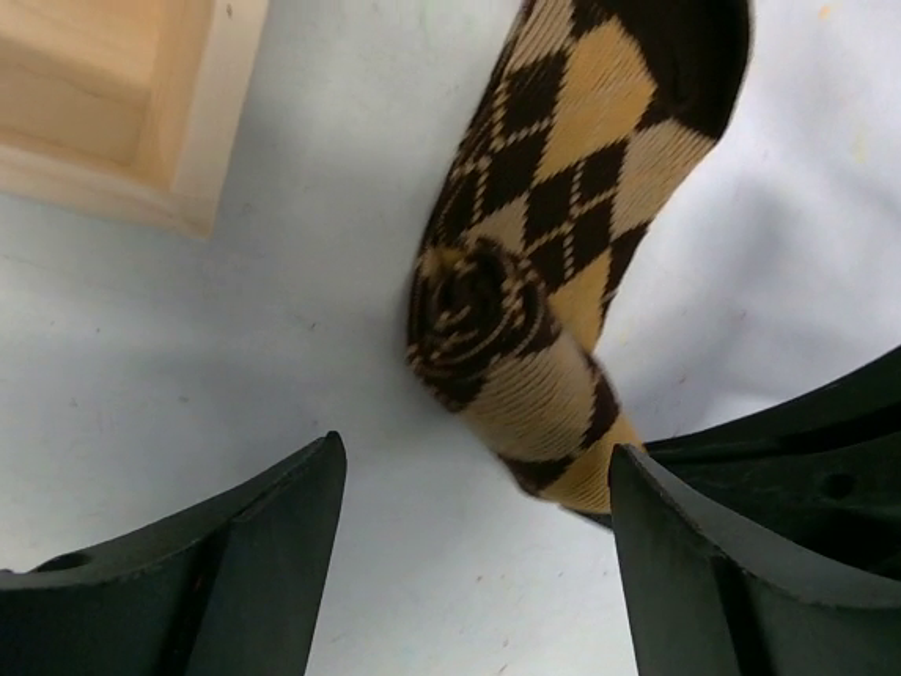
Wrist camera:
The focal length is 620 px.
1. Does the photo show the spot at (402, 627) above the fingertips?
no
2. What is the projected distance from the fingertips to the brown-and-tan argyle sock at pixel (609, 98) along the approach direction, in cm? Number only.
9.5
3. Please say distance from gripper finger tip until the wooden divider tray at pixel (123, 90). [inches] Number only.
4.1
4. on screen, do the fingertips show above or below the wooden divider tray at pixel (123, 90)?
below
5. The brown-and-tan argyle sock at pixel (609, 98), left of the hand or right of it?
right
